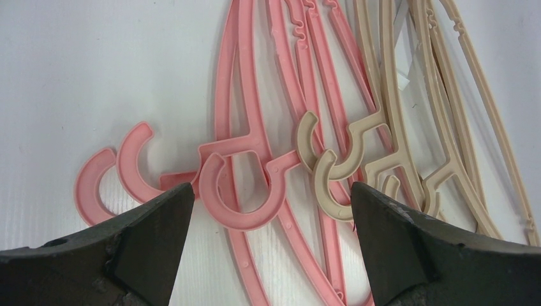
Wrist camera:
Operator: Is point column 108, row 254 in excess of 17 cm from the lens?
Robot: No
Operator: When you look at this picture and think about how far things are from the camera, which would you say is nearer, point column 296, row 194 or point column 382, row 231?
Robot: Point column 382, row 231
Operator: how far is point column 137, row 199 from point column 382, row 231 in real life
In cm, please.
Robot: Approximately 18.7 cm
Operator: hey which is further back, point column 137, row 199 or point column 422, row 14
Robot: Point column 422, row 14
